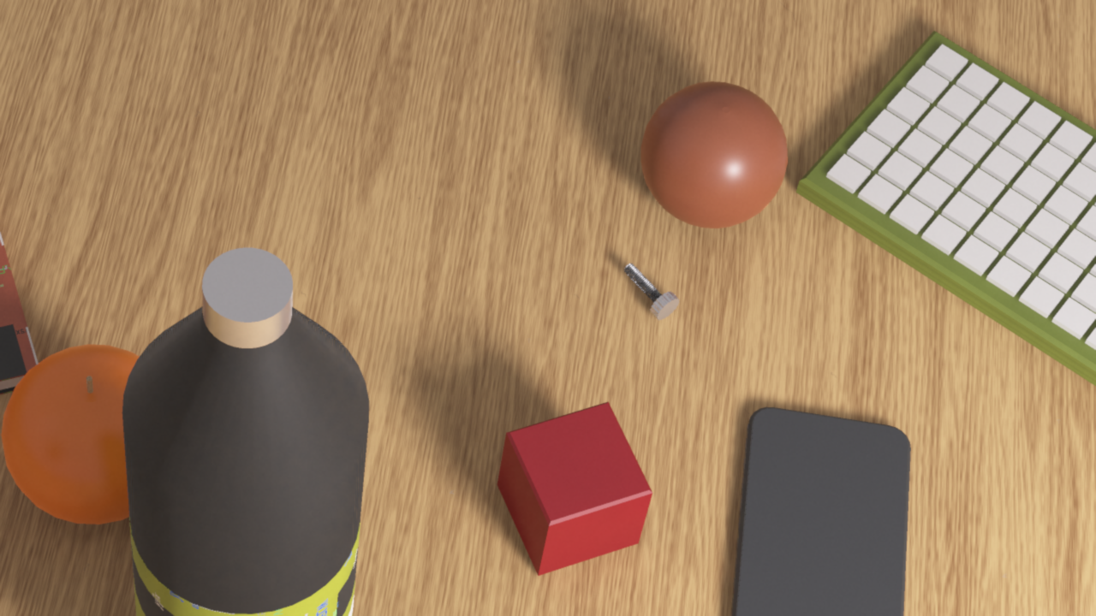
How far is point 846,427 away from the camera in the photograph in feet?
3.91

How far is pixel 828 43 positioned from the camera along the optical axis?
1.33 metres

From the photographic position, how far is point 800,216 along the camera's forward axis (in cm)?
126.8

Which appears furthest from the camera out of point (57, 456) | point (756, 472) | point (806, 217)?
point (806, 217)

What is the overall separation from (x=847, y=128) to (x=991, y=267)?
105mm

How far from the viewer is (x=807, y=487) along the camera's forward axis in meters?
1.17

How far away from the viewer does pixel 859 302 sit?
1.24 meters

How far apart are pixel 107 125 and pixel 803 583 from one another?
1.355 feet

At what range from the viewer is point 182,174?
124.3cm

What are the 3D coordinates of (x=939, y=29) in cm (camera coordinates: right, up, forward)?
(20.9, 14.9, 134.6)

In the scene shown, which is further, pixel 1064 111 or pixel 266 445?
pixel 1064 111

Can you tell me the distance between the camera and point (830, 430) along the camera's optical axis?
3.904 feet

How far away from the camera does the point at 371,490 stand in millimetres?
1156

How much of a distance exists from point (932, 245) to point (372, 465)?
30.2 cm

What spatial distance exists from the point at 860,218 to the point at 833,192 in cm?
1.9

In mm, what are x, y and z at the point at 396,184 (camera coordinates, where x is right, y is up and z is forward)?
(-75, 61, 1253)

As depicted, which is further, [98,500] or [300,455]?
[98,500]
